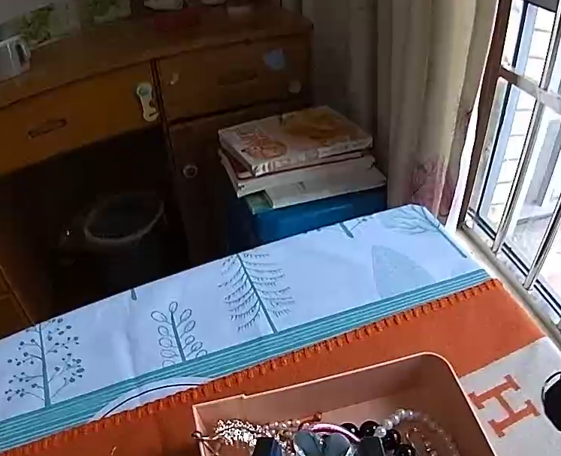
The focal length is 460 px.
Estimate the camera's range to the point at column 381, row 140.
About 88.3 centimetres.

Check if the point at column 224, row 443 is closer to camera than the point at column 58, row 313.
Yes.

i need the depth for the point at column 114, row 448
About 30.3 centimetres.

